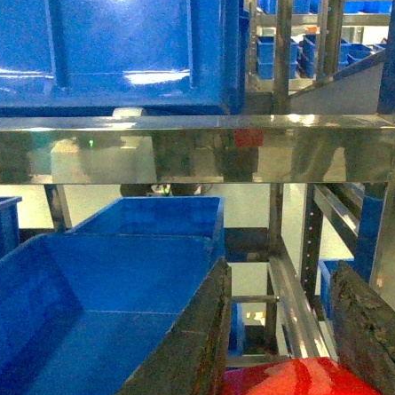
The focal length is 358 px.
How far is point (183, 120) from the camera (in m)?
0.243
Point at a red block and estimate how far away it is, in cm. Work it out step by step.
Location: (299, 380)
Edges: (222, 379), (362, 379)
Apparent span = 362 - 222 = 140 px
True span ≈ 3.0 cm
Depth = focal length * true span / apparent span = 358 * 3.0 / 140 = 7.7 cm
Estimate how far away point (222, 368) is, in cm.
7.9
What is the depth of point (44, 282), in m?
0.642
